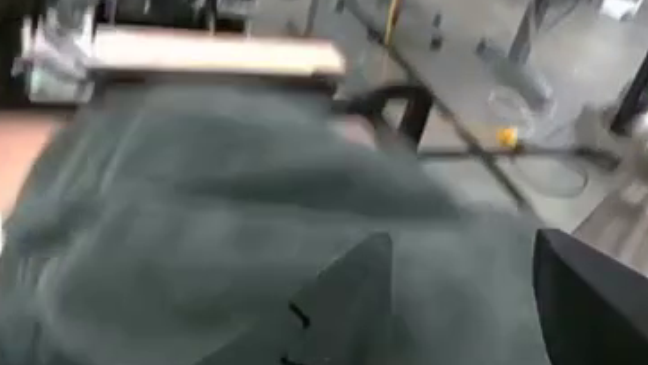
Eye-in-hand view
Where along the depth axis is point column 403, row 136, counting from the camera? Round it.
~64 centimeters
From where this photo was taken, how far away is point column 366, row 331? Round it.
~7 centimeters
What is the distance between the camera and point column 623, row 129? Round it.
~236 centimeters
